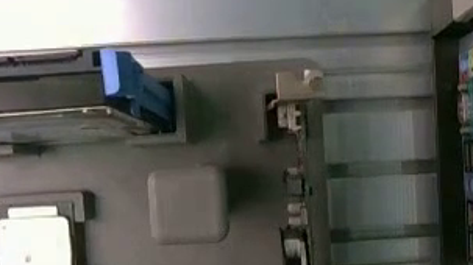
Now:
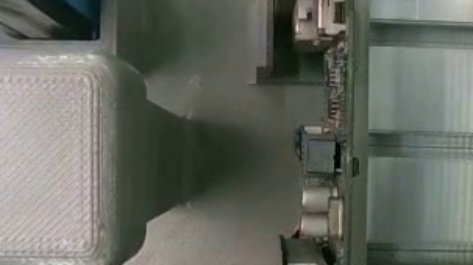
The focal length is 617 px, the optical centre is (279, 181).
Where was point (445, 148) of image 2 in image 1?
[374, 170]
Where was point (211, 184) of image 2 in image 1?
[238, 202]
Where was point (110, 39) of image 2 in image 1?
[182, 132]
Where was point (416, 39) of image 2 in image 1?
[350, 107]
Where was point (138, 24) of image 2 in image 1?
[191, 117]
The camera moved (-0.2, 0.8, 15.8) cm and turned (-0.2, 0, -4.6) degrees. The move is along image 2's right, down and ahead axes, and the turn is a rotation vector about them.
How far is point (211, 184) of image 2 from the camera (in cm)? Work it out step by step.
In image 1: (238, 202)
Lens distortion: small
Corrected for the turn = (238, 202) rotated by (0.2, 0, 4.6) degrees = (237, 196)
Shift in x = 237 - 211 = 26 px
Pixels from centre = 237 - 279 = -42 px
Depth = (focal length * move right - pixels from centre * move ahead) / shift = (617 * (-0.2) - (-42) * 15.8) / 26 = (-123.4 - (-663.6)) / 26 = 540.2 / 26 = 20.8 cm
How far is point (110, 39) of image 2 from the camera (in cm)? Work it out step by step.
In image 1: (182, 132)
Lens distortion: small
Corrected for the turn = (182, 132) rotated by (0.2, 0, 4.6) degrees = (186, 122)
Shift in y = 122 - 39 = 83 px
Pixels from centre = 122 - 181 = -59 px
Depth = (focal length * move down - pixels from centre * move ahead) / shift = (617 * 0.8 - (-59) * 15.8) / 83 = (493.6 - (-932.2)) / 83 = 1425.8 / 83 = 17.2 cm
